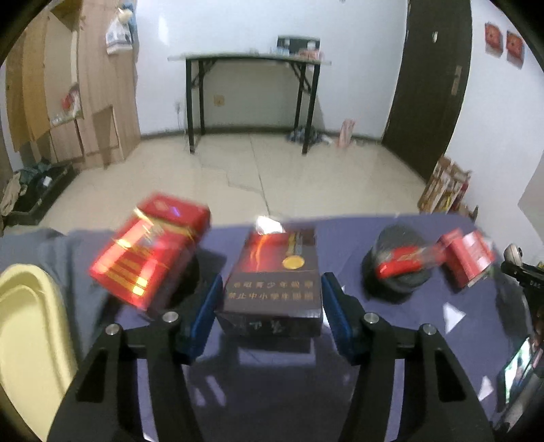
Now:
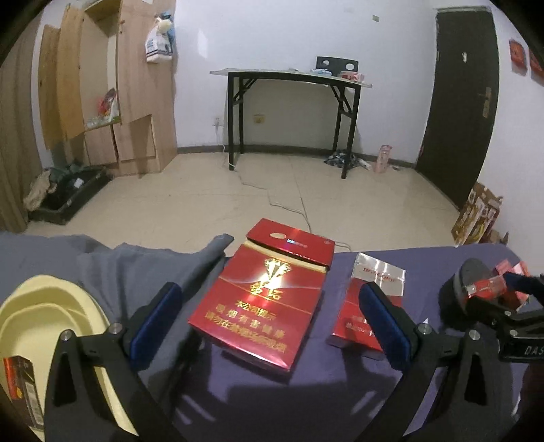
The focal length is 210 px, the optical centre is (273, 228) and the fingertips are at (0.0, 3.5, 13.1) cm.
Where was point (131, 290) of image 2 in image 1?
[76, 266]
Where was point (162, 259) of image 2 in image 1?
[101, 238]
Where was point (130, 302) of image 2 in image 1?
[76, 276]
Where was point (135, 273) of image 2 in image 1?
[80, 252]
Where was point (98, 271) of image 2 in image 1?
[53, 254]
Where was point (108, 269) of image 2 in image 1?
[60, 251]
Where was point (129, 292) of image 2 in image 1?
[75, 268]
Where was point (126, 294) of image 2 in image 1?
[73, 270]
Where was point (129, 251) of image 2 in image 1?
[78, 235]
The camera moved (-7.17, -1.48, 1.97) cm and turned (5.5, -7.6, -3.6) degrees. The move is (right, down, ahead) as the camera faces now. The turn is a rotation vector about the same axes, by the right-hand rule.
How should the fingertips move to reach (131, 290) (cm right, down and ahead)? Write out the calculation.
In image 1: (76, 266)
Lens distortion: too large to triangulate
Estimated depth: about 16.7 cm
Right of the camera: about -14.1 cm
Down from the camera: about 6.1 cm
From the fingertips = (right, down, depth) - fingertips = (-14.1, 6.1, 16.7) - (0.0, 3.5, 13.1) = (-14.1, 2.6, 3.6) cm
Would the fingertips close on that exact spot? no
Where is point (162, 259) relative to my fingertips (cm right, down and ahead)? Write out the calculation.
In image 1: (101, 238)
Lens distortion: too large to triangulate
Estimated depth: about 19.4 cm
Right of the camera: about -11.4 cm
Down from the camera: about 3.2 cm
From the fingertips = (right, down, depth) - fingertips = (-11.4, 3.2, 19.4) - (0.0, 3.5, 13.1) = (-11.4, -0.3, 6.3) cm
Would the fingertips close on that exact spot? no
